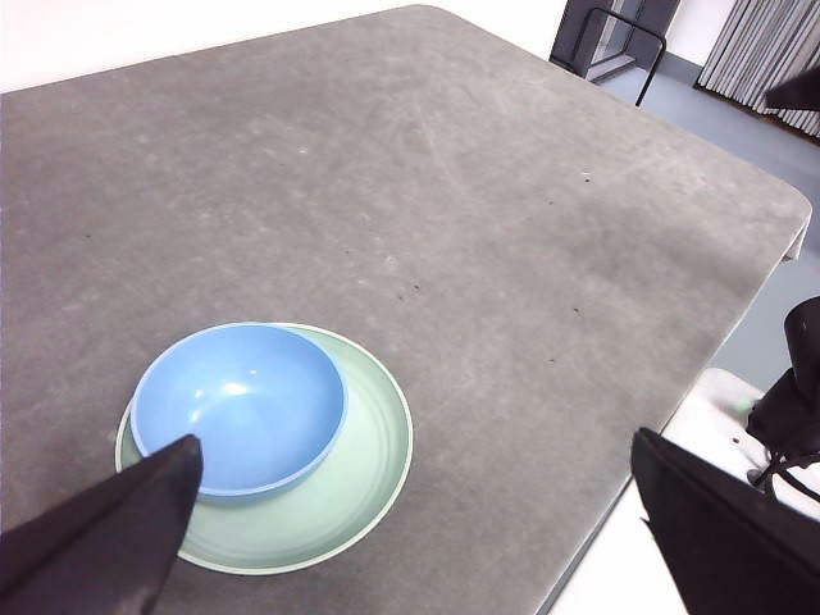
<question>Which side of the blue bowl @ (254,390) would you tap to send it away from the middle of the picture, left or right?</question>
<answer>Right</answer>
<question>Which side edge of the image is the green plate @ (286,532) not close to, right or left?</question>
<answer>Right</answer>
